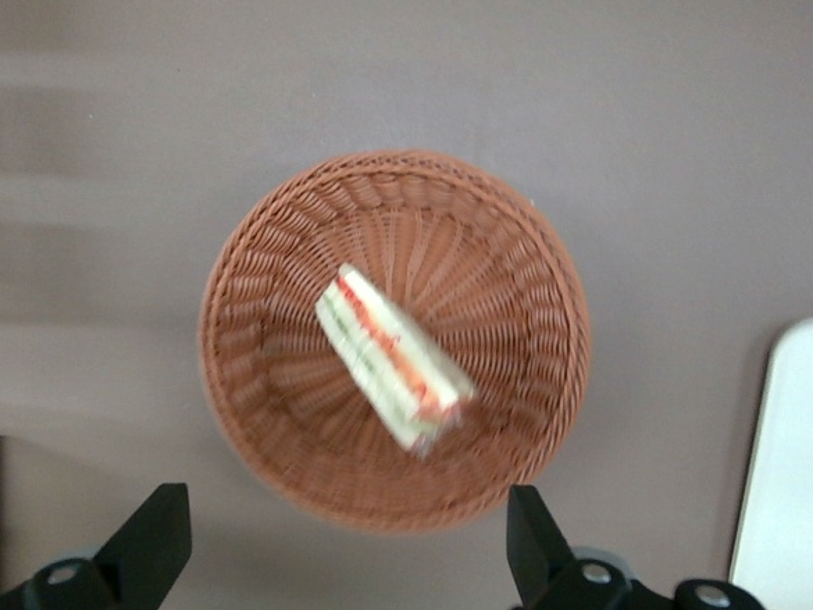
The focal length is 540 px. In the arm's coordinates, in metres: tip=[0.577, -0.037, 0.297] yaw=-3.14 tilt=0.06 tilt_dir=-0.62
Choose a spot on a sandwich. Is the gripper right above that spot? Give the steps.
Sandwich: pixel (392, 359)
Going straight down, the gripper lands at: (388, 361)
Offset right in the picture ≈ 0.003 m
Offset up in the picture ≈ 0.001 m
Picture right, in the arm's axes = (cos(yaw), sin(yaw)) = (cos(-3.14), sin(-3.14)) = (-1.000, -0.002)
Picture up, in the arm's axes = (-sin(yaw), cos(yaw)) = (0.002, -1.000)
Move = offset right * picture right + offset up * picture up = 0.003 * (-1.000, -0.002) + 0.001 * (0.002, -1.000) = (-0.003, -0.001) m
New position = tip + move = (0.577, -0.037) + (-0.003, -0.001) = (0.574, -0.038) m
Distance to move = sqrt((-0.003)^2 + (-0.001)^2) = 0.003 m
Lined up (within 0.02 m)? 0.003 < 0.02, so yes
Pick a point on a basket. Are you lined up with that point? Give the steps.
Basket: pixel (266, 257)
Going straight down, the gripper lands at: (388, 361)
Offset right in the picture ≈ -0.099 m
Offset up in the picture ≈ 0.068 m
Picture right, in the arm's axes = (cos(yaw), sin(yaw)) = (cos(-3.14), sin(-3.14)) = (-1.000, -0.002)
Picture up, in the arm's axes = (-sin(yaw), cos(yaw)) = (0.002, -1.000)
Move = offset right * picture right + offset up * picture up = -0.099 * (-1.000, -0.002) + 0.068 * (0.002, -1.000) = (0.099, -0.068) m
New position = tip + move = (0.577, -0.037) + (0.099, -0.068) = (0.676, -0.105) m
Distance to move = sqrt(0.099^2 + (-0.068)^2) = 0.120 m
Lined up (within 0.02 m)? 0.120 >= 0.02, so no
